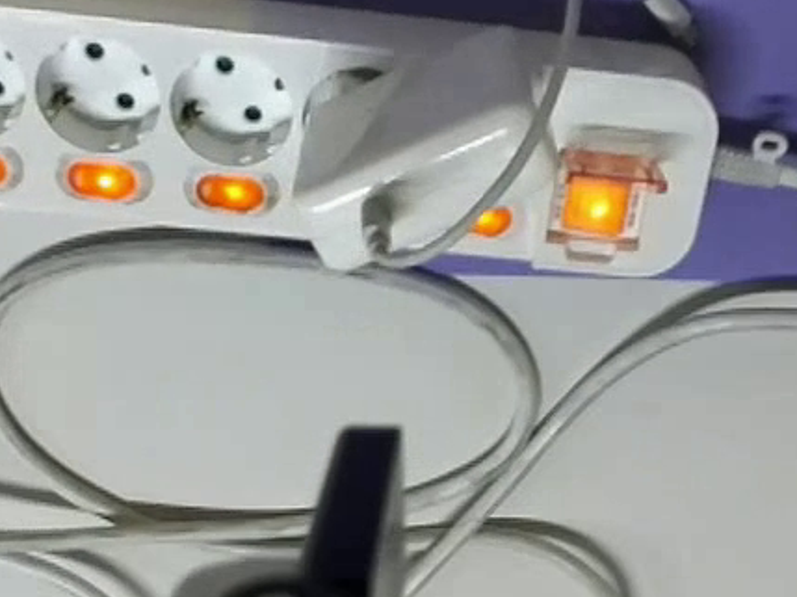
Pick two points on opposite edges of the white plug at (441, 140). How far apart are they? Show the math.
Actual size ≈ 7.2 cm
Endpoints: (296, 202), (534, 101)
Apparent size = √((534 − 296)² + (202 − 101)²) = 259 px
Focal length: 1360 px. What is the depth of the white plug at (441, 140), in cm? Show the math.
Depth = focal length × actual size / apparent size = 1360 × 7.2 / 259 = 37.8 cm
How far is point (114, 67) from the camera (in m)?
0.446
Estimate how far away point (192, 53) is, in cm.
42.9
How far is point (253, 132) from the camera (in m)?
0.460
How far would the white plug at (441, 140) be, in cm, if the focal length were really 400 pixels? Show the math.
Depth = focal length × actual size / apparent size = 400 × 7.2 / 259 = 11.1 cm
